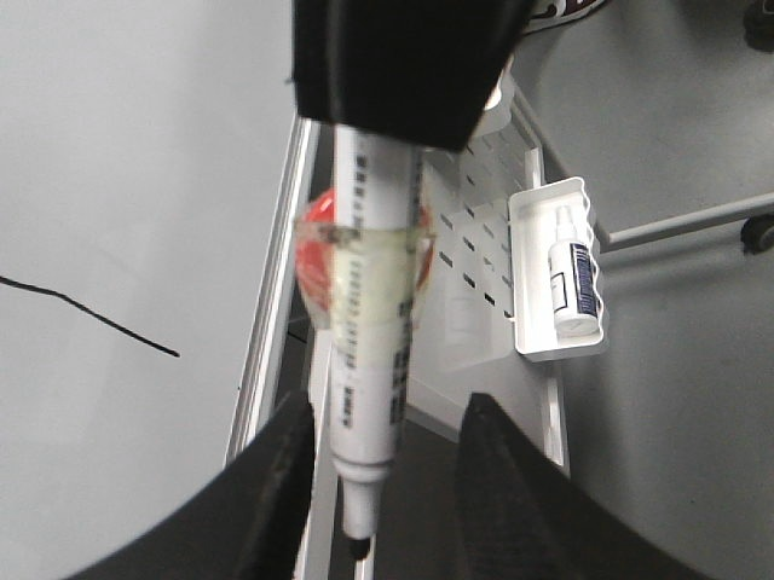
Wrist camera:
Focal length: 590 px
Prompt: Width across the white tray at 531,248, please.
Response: Probably around 8.8 centimetres.

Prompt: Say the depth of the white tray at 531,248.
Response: Approximately 64.8 centimetres.

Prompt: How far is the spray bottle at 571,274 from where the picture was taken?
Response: It's about 58.9 centimetres away.

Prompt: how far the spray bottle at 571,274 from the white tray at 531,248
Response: Straight line: 7.0 centimetres.

